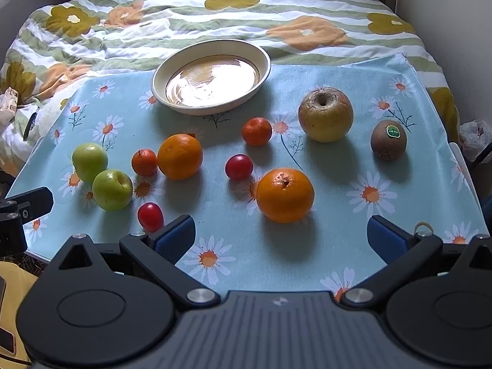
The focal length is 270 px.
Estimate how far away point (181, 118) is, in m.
0.397
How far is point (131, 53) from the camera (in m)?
0.886
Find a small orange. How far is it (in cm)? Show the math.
Location: (284, 193)
Opposite edges: (255, 195), (314, 195)
Size in pixels = 314 - 255 = 59 px
Real size ≈ 6.1 cm
Depth = focal length × real size / size in pixels = 270 × 6.1 / 59 = 27.9 cm
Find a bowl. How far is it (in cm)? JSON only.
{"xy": [210, 77], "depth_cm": 45.0}
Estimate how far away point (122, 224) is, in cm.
28.9
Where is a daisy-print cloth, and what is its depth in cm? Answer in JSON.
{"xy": [240, 250], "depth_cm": 27.7}
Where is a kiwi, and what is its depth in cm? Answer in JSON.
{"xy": [388, 141], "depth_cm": 32.8}
